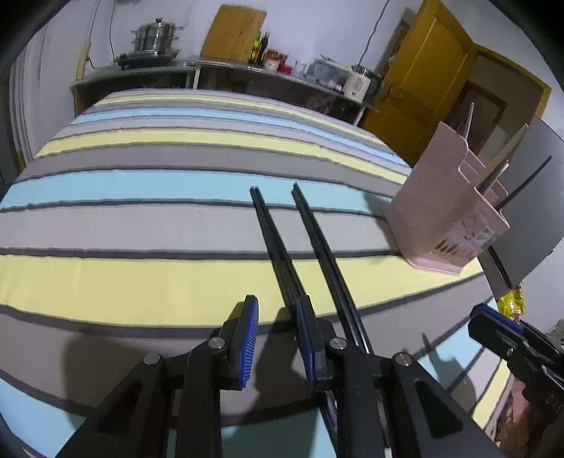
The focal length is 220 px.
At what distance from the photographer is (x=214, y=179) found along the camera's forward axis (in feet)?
0.626

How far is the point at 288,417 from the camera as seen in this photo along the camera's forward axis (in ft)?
0.302

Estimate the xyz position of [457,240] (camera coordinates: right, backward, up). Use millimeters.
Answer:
(193, -178, 6)

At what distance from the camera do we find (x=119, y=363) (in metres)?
0.080

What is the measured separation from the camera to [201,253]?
0.460 feet

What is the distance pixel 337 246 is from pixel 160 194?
15.9cm

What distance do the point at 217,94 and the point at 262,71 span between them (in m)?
0.728

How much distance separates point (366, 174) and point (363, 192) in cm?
6.8

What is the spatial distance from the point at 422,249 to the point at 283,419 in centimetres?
20.3

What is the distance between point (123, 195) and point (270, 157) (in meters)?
0.172

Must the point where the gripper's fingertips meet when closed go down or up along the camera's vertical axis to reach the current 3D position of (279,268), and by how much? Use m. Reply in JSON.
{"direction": "up", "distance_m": 0.019}

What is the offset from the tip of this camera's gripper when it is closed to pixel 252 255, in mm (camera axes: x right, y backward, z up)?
(-19, -22, 28)

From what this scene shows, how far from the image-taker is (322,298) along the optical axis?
147 mm

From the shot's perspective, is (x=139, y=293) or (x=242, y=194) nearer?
(x=139, y=293)

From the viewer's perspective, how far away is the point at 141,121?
232 millimetres

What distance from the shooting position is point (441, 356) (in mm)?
142

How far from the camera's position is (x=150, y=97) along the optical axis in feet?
0.997

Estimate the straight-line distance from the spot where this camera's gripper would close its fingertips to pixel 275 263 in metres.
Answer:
0.033

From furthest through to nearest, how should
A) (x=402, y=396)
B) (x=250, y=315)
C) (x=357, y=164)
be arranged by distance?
1. (x=357, y=164)
2. (x=250, y=315)
3. (x=402, y=396)

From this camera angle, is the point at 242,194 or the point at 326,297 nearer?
the point at 326,297

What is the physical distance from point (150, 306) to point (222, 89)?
150.2 cm

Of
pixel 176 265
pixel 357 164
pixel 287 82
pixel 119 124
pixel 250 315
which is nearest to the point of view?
pixel 250 315

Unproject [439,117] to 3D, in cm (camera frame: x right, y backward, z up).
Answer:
(140.8, -126.0, 114.1)

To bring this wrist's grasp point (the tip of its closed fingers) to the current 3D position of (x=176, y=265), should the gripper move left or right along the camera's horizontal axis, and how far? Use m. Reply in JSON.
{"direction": "left", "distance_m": 0.067}

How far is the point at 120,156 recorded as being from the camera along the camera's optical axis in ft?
0.572

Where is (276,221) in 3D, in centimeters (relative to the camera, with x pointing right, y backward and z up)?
(-0.2, -18.0, 2.0)

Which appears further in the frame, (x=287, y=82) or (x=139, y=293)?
(x=287, y=82)
